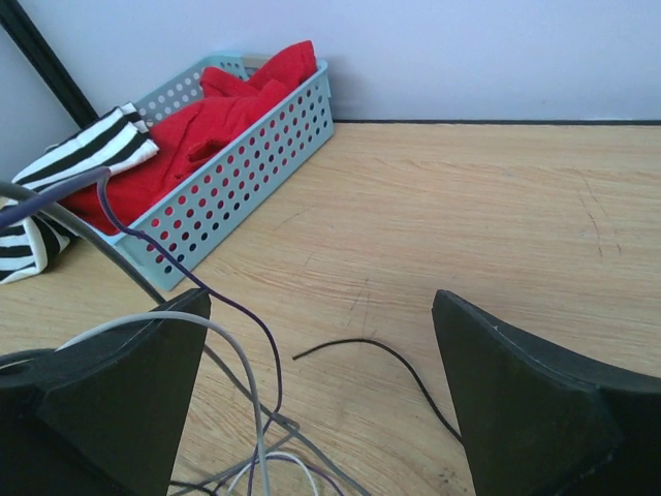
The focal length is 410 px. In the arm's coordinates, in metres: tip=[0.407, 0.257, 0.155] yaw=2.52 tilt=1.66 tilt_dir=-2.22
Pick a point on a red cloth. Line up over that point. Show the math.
Red cloth: at (182, 131)
Going straight down, the gripper lands at: (388, 440)
Offset right in the picture ≈ -0.184 m
Offset up in the picture ≈ 0.321 m
Picture right, in the arm's axes = (cos(yaw), sin(yaw)) = (cos(2.52), sin(2.52)) = (-0.813, 0.582)
Picture up, in the arm's axes = (-sin(yaw), cos(yaw)) = (-0.582, -0.813)
Move = offset right × picture right + offset up × picture up = -0.184 × (-0.813, 0.582) + 0.321 × (-0.582, -0.813) = (-0.037, -0.368) m
Goal = tip + move = (0.407, 0.257) + (-0.037, -0.368) = (0.370, -0.111) m
Length of the move = √((-0.037)² + (-0.368)²) = 0.370 m
Lined up already (within 0.02 m)? 0.370 ≥ 0.02, so no
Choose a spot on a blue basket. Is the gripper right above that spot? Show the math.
Blue basket: at (212, 202)
Going straight down, the gripper lands at: (388, 440)
Offset right in the picture ≈ -0.130 m
Offset up in the picture ≈ 0.200 m
Picture right, in the arm's axes = (cos(yaw), sin(yaw)) = (cos(2.52), sin(2.52)) = (-0.813, 0.582)
Picture up, in the arm's axes = (-sin(yaw), cos(yaw)) = (-0.582, -0.813)
Move = offset right × picture right + offset up × picture up = -0.130 × (-0.813, 0.582) + 0.200 × (-0.582, -0.813) = (-0.011, -0.238) m
Goal = tip + move = (0.407, 0.257) + (-0.011, -0.238) = (0.396, 0.019) m
Length of the move = √((-0.011)² + (-0.238)²) = 0.238 m
Lined up (within 0.02 m)? 0.238 ≥ 0.02, so no
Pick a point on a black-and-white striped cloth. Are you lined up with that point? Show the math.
Black-and-white striped cloth: at (118, 142)
Going straight down, the gripper lands at: (388, 440)
Offset right in the picture ≈ -0.240 m
Offset up in the picture ≈ 0.291 m
Picture right, in the arm's axes = (cos(yaw), sin(yaw)) = (cos(2.52), sin(2.52)) = (-0.813, 0.582)
Picture up, in the arm's axes = (-sin(yaw), cos(yaw)) = (-0.582, -0.813)
Move = offset right × picture right + offset up × picture up = -0.240 × (-0.813, 0.582) + 0.291 × (-0.582, -0.813) = (0.026, -0.376) m
Goal = tip + move = (0.407, 0.257) + (0.026, -0.376) = (0.433, -0.119) m
Length of the move = √(0.026² + (-0.376)²) = 0.377 m
Lined up (within 0.02 m)? 0.377 ≥ 0.02, so no
